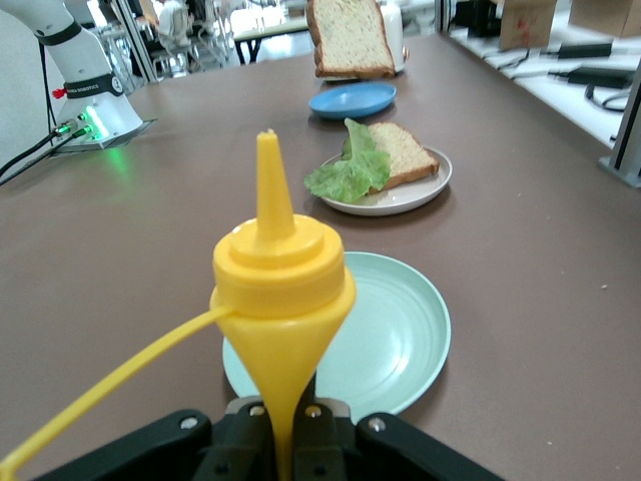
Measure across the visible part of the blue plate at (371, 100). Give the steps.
True size ≈ 18.9 cm
Edges: (311, 108), (395, 94)
Size in pixels = sqrt((395 - 311)^2 + (108 - 94)^2) = 85 px
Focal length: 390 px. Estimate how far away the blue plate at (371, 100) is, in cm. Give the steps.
Distance from the camera = focal length * true size / size in pixels = 390 * 18.9 / 85 = 86.7 cm
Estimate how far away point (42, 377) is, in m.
0.378
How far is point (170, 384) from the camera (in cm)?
34.7
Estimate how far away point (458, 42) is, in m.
1.281
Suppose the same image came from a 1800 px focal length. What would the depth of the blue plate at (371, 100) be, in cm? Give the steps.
Distance from the camera = focal length * true size / size in pixels = 1800 * 18.9 / 85 = 400.2 cm
